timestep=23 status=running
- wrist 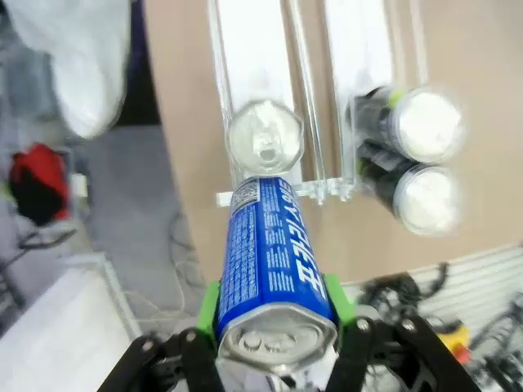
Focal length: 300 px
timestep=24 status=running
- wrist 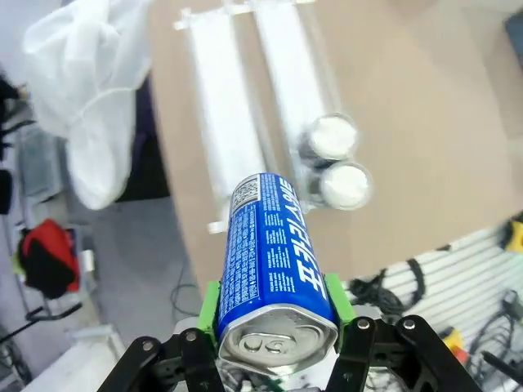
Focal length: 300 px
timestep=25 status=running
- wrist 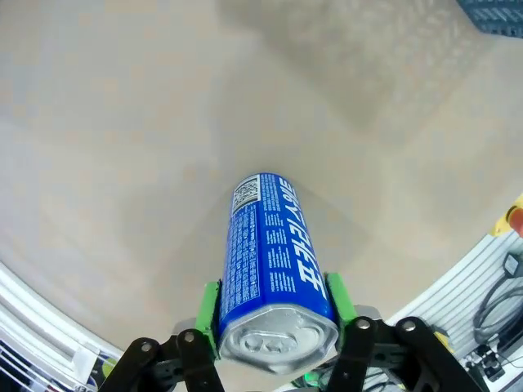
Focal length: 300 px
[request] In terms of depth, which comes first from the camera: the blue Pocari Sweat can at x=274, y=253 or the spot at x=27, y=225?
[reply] blue Pocari Sweat can at x=274, y=253
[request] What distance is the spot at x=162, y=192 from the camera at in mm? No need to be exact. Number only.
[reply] 234
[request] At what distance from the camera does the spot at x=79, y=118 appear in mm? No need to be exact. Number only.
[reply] 204
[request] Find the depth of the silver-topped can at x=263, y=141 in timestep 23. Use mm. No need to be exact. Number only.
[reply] 200
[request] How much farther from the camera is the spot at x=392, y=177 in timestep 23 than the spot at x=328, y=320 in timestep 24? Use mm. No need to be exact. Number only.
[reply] 109
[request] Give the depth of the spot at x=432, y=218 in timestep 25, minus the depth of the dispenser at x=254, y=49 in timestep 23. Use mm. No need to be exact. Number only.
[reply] -43
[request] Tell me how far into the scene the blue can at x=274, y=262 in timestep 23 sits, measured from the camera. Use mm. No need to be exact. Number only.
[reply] 122
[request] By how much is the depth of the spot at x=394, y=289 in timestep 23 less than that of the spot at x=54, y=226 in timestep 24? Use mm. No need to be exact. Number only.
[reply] 638
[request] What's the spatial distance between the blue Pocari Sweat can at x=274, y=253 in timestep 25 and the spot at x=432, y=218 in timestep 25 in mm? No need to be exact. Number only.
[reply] 195
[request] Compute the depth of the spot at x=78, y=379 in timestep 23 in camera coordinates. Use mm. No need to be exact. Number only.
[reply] 1024
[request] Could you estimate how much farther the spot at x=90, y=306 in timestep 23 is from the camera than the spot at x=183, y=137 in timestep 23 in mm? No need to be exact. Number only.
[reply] 949
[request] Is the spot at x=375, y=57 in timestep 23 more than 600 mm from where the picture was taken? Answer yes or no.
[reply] no
